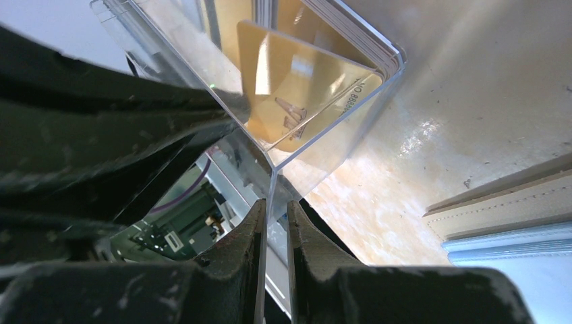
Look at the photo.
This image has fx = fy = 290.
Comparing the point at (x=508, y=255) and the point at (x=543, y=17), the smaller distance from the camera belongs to the point at (x=543, y=17).
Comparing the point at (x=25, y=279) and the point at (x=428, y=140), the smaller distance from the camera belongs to the point at (x=25, y=279).
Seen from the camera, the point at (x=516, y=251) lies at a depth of 10 centimetres.
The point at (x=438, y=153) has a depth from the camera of 12 centimetres.
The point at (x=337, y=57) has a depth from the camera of 11 centimetres.
